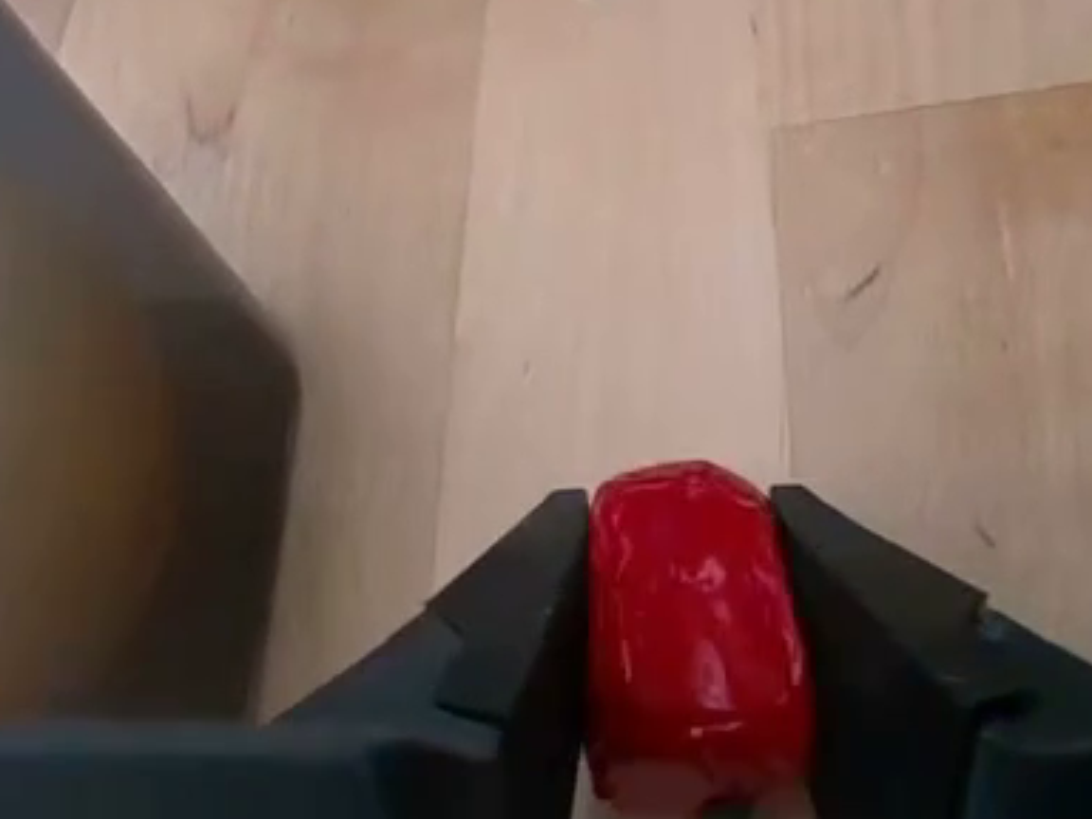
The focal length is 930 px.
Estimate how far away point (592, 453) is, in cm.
12.1
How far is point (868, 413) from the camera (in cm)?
11.4
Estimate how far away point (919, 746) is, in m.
0.066
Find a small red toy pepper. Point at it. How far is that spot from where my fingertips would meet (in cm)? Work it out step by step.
Where the fingertips would meet: pixel (682, 549), depth: about 11.0 cm
Small red toy pepper: pixel (698, 678), depth: about 8.4 cm
Ahead = object depth - fingertip depth = 8.4 - 11.0 = -2.6 cm
Right of the fingertips: about -0.1 cm
Down from the fingertips: about 0.7 cm
Distance = sqrt(ahead^2 + right^2 + down^2) = sqrt((-2.6)^2 + (-0.1)^2 + 0.7^2) = 2.7 cm
